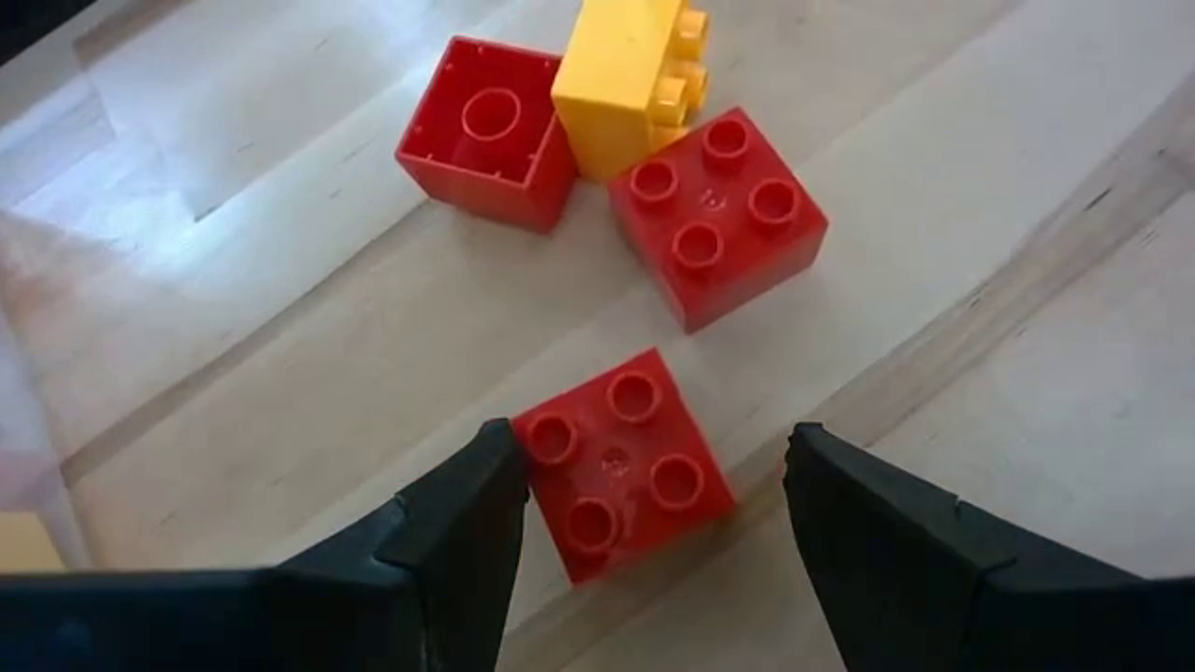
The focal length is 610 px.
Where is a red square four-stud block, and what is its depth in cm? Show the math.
Position in the image: (716, 208)
Endpoints: (674, 144), (764, 290)
Size in the image = sqrt((764 - 674)^2 + (290 - 144)^2) = 172 px
Real size ≈ 3.4 cm
Depth = focal length * real size / size in the image = 610 * 3.4 / 172 = 12.1 cm
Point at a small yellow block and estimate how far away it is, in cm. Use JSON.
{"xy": [628, 86], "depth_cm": 11.2}
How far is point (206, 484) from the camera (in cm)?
14.0
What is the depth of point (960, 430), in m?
0.117
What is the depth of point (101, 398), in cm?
15.1
